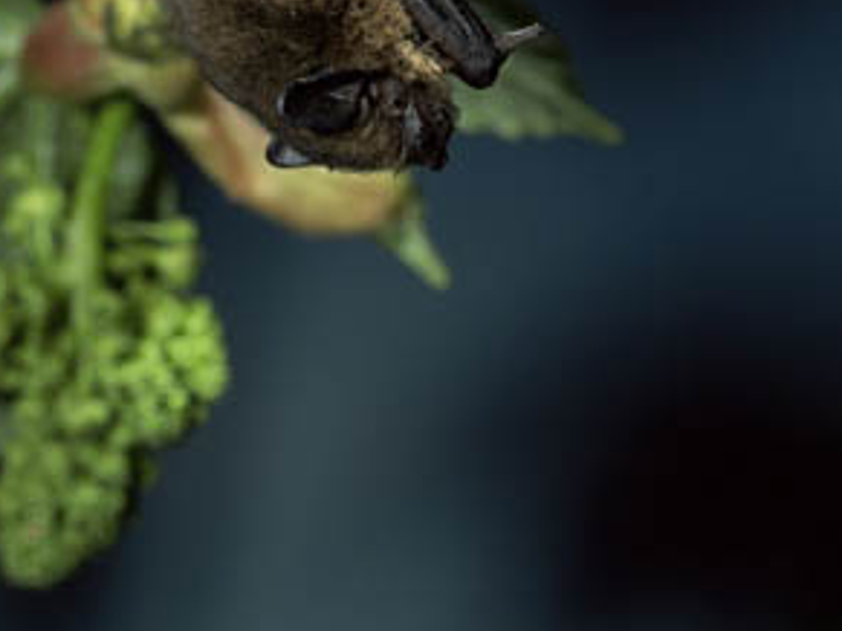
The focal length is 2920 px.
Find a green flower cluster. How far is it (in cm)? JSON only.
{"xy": [76, 383], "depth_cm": 25.1}
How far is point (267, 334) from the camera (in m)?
0.332
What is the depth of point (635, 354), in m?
0.312
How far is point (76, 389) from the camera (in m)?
0.250
